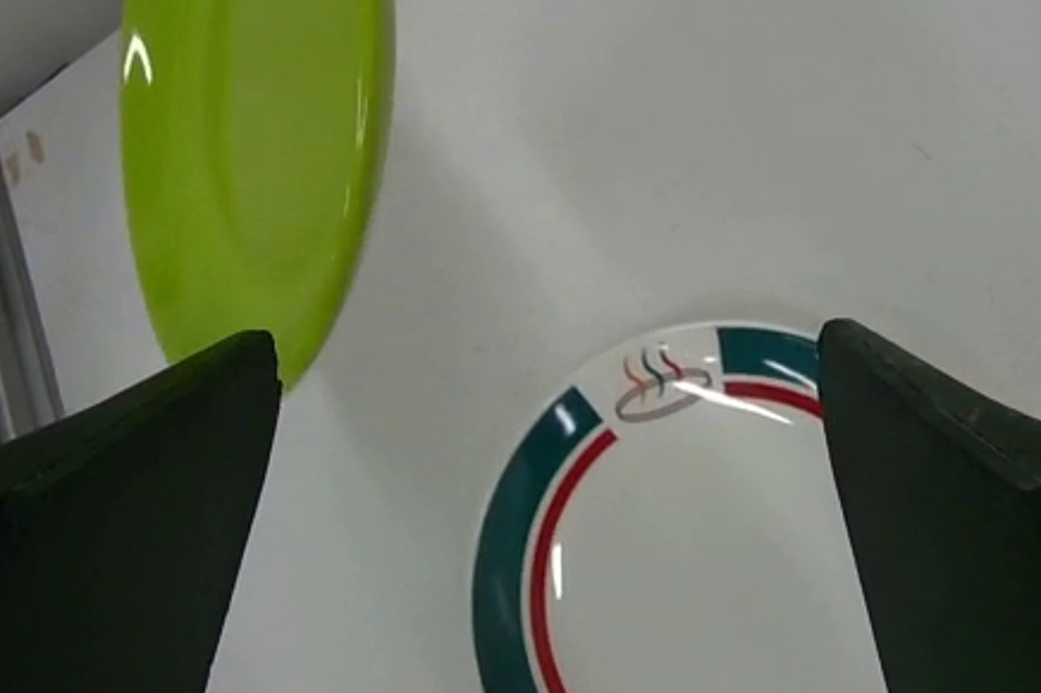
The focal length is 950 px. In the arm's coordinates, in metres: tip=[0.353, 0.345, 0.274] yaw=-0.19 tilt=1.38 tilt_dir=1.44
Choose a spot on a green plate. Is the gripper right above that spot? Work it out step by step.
Green plate: at (259, 15)
Spot straight below the gripper: (761, 564)
Offset right in the picture ≈ -0.078 m
Offset up in the picture ≈ 0.098 m
Picture right, in the arm's axes = (cos(yaw), sin(yaw)) = (cos(-0.19), sin(-0.19)) = (0.982, -0.189)
Picture up, in the arm's axes = (-sin(yaw), cos(yaw)) = (0.189, 0.982)
Move = offset right · picture right + offset up · picture up = -0.078 · (0.982, -0.189) + 0.098 · (0.189, 0.982) = (-0.058, 0.111) m
Goal = tip + move = (0.353, 0.345) + (-0.058, 0.111) = (0.295, 0.456) m
Length of the move = √((-0.058)² + 0.111²) = 0.125 m
Lined up (within 0.02 m)? 0.125 ≥ 0.02, so no
